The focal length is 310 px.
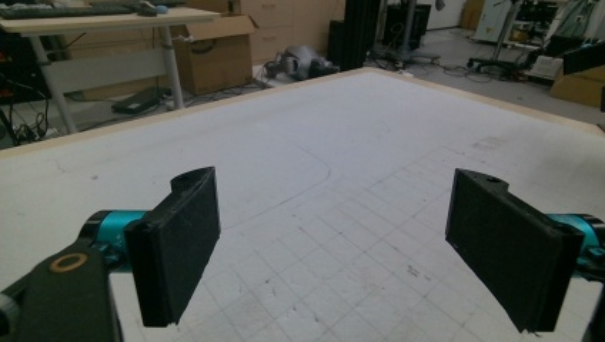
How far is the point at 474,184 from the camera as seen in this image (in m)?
0.089

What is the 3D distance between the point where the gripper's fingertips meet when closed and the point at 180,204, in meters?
0.054

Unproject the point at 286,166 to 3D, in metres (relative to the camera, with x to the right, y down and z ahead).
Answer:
(-0.017, -0.005, 0.313)

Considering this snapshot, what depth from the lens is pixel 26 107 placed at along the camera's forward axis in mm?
1869

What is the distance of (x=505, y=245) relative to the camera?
2.98 inches

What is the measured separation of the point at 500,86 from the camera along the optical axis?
108.98 inches

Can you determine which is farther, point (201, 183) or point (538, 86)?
point (538, 86)

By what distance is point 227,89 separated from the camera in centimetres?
243.0

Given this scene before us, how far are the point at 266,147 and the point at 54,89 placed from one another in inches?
63.35

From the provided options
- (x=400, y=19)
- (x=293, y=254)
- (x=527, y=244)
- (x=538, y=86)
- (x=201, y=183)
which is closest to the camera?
(x=527, y=244)

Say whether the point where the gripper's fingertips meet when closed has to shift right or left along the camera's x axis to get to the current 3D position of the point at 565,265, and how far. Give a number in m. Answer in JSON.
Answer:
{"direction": "right", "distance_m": 0.044}

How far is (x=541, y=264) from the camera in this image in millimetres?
65

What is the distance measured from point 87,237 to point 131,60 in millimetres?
1903

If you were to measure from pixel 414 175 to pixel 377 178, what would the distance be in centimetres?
3.9

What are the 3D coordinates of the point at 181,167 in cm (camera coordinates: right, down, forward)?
(-12.0, -0.4, 30.6)

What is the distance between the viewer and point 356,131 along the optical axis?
385mm

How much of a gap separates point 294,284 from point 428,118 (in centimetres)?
32.7

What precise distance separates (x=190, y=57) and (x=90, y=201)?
2149mm

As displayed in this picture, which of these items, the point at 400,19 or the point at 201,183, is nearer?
the point at 201,183

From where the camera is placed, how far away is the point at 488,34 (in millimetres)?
4091

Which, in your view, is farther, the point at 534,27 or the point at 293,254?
the point at 534,27

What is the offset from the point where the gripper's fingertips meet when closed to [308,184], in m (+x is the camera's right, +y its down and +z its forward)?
(-0.004, 0.005, 0.173)

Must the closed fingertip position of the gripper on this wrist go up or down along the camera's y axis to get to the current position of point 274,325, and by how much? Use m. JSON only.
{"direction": "down", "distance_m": 0.078}

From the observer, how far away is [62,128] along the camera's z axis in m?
1.680

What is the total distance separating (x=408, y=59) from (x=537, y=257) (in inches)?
143.75

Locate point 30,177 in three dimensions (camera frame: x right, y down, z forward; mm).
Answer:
(-254, 6, 286)

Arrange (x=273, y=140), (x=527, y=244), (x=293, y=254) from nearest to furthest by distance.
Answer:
(x=527, y=244), (x=293, y=254), (x=273, y=140)
